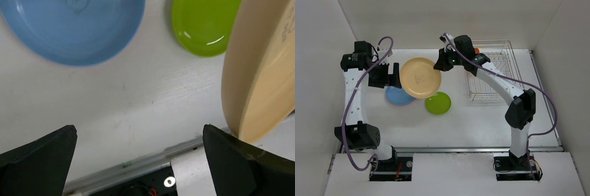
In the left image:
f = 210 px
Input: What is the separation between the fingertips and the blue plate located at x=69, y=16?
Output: 25.3 cm
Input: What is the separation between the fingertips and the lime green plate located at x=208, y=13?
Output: 31.2 cm
